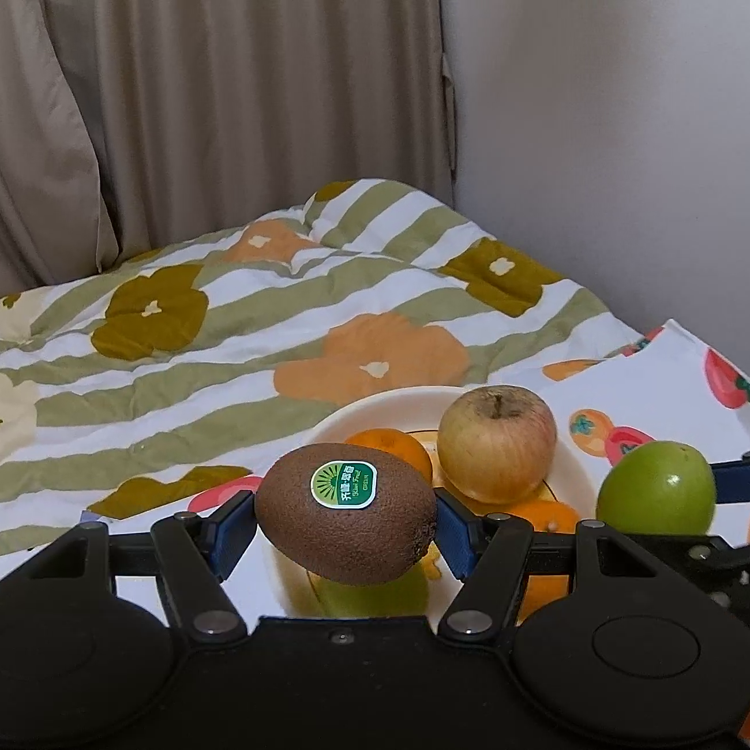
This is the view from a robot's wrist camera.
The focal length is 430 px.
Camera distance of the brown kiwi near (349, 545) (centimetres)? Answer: 12.1
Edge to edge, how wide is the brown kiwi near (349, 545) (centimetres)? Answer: 5.8
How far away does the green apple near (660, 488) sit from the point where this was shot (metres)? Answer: 0.122
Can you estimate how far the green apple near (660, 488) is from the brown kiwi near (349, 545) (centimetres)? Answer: 11.4
